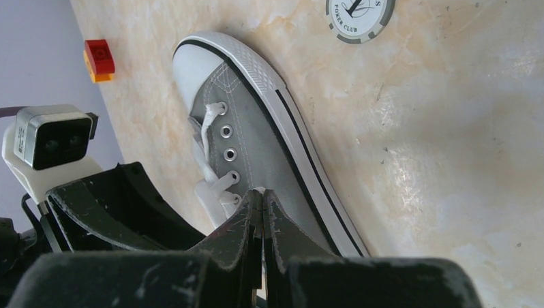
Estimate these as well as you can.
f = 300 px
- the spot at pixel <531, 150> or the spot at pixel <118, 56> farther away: spot at pixel <118, 56>
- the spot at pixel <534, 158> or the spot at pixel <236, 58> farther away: spot at pixel <236, 58>
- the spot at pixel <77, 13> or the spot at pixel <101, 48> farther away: spot at pixel <77, 13>
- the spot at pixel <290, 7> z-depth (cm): 19.0
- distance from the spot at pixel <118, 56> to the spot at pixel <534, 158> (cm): 56.1
